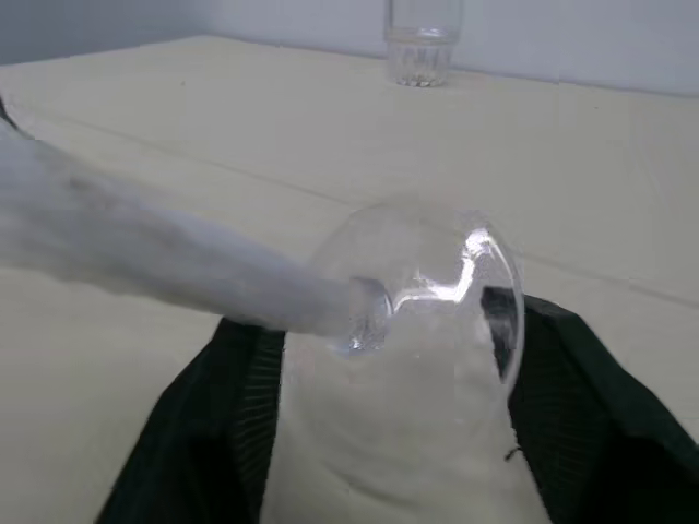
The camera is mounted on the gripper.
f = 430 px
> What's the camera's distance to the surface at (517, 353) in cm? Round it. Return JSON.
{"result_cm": 8}
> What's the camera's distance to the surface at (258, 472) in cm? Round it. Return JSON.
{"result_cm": 7}
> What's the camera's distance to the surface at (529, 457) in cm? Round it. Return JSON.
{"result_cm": 8}
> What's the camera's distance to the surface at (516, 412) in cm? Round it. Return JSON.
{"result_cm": 8}
